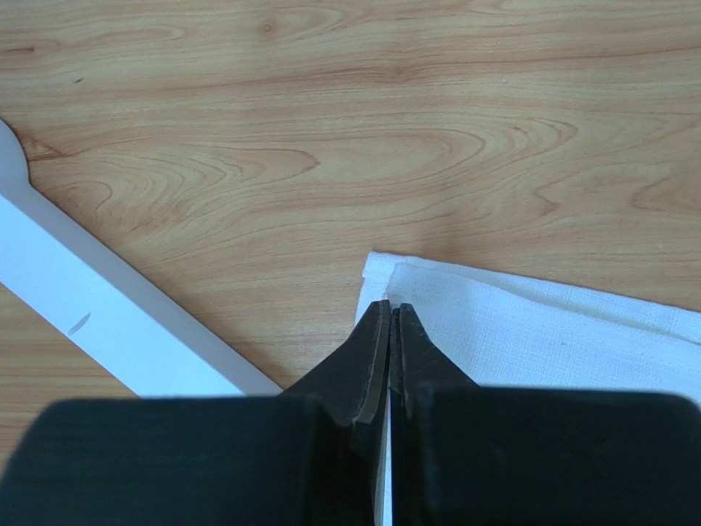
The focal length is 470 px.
So how far away from us is the spot at (150, 113) in this picture?
1) 397 mm
2) 195 mm
2
So how far away from us is the spot at (69, 36) in this picture?
1) 54 mm
2) 104 mm
3) 201 mm
3
So how far away from us is the spot at (360, 52) in this picture?
1) 89 mm
2) 175 mm
2
